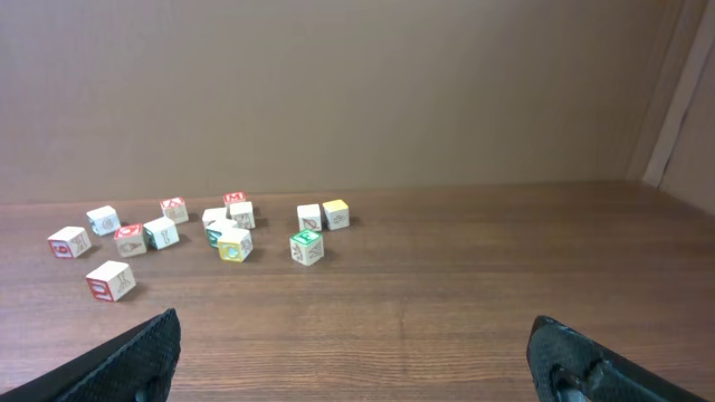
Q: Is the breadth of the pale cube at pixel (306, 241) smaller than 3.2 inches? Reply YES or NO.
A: YES
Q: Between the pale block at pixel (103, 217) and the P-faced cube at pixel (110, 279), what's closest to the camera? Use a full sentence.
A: Of the pale block at pixel (103, 217) and the P-faced cube at pixel (110, 279), nearest the camera position is the P-faced cube.
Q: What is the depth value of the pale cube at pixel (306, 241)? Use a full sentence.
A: The distance from the camera to the pale cube at pixel (306, 241) is 43.3 centimeters.
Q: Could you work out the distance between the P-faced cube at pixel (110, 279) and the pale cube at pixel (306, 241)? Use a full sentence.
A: From the P-faced cube at pixel (110, 279) to the pale cube at pixel (306, 241) it is 21.1 centimeters.
